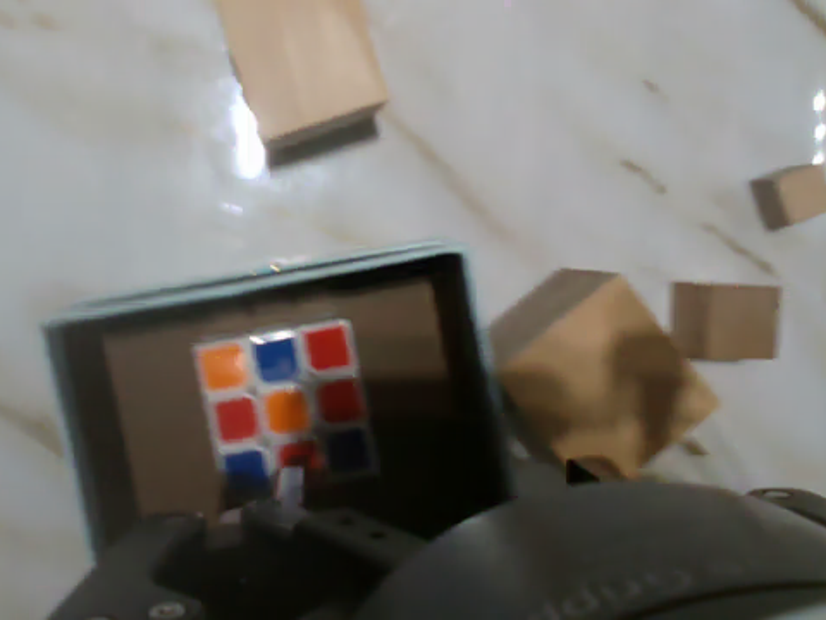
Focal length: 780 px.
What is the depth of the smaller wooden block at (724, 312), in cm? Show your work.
Actual size ≈ 3.1 cm
Endpoints: (723, 360), (726, 284)
Size in the image = √((726 - 723)² + (360 - 284)²) = 76 px
Depth = focal length · actual size / size in the image = 780 · 3.1 / 76 = 31.8 cm
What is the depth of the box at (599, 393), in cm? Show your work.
Actual size ≈ 8.0 cm
Endpoints: (525, 297), (650, 459)
Size in the image = √((650 - 525)² + (459 - 297)²) = 205 px
Depth = focal length · actual size / size in the image = 780 · 8.0 / 205 = 30.4 cm
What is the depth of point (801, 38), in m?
0.33
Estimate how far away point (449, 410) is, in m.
0.33
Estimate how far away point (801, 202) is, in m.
0.32
